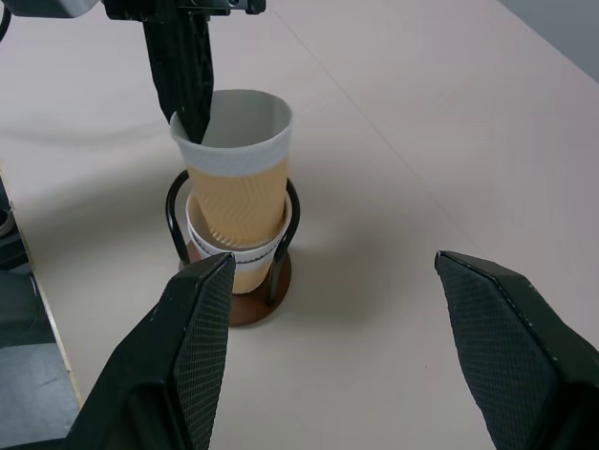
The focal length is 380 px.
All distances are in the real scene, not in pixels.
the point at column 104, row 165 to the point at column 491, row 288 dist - 408 mm
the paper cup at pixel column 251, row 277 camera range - 297 mm
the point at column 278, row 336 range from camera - 337 mm
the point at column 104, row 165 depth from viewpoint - 394 mm
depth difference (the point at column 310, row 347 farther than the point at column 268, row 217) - 94 mm
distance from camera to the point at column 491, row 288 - 77 mm
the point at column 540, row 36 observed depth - 629 mm
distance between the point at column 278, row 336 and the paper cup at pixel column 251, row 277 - 73 mm
